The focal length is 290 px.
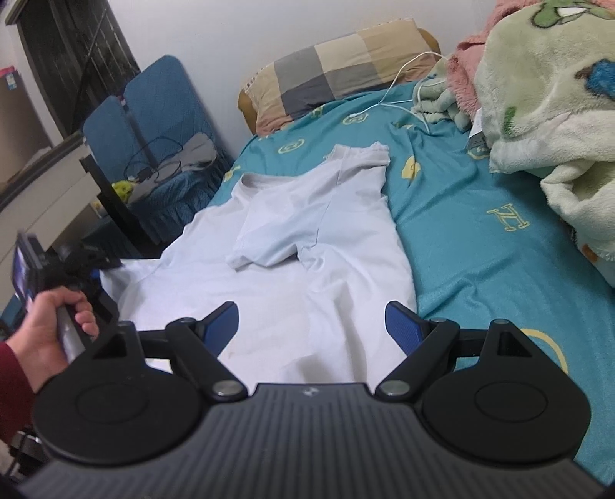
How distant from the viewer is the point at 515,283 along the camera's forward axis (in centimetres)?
21.6

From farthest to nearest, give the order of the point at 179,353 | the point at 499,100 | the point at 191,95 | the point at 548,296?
the point at 191,95
the point at 499,100
the point at 548,296
the point at 179,353

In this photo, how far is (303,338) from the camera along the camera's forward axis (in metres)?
0.239

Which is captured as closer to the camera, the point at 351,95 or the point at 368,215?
the point at 368,215

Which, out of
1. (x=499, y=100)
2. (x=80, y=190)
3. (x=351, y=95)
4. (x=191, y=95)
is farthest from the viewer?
(x=191, y=95)

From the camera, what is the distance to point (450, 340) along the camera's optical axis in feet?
0.250

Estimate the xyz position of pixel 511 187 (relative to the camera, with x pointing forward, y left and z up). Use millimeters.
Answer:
(324, -278, 72)

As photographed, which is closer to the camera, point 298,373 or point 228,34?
point 298,373

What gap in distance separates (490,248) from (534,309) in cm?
8.8

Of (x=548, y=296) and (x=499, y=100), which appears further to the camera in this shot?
(x=499, y=100)

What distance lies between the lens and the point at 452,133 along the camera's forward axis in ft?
1.646

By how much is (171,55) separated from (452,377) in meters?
1.488

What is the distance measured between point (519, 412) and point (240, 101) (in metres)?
1.227

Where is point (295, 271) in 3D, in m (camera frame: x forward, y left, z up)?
(0.324, 0.020, -0.038)

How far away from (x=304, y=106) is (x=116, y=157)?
101.7 cm

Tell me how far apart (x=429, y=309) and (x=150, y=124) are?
144.3 centimetres

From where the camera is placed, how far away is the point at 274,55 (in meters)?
1.028

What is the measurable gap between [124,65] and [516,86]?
1731 mm

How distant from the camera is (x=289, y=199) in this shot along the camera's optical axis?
446 mm

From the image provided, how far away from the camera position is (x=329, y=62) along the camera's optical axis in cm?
84.4

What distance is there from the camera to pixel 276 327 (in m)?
0.269

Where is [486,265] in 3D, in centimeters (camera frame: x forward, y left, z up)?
(23.8, -16.7, -2.6)

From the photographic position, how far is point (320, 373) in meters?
0.189
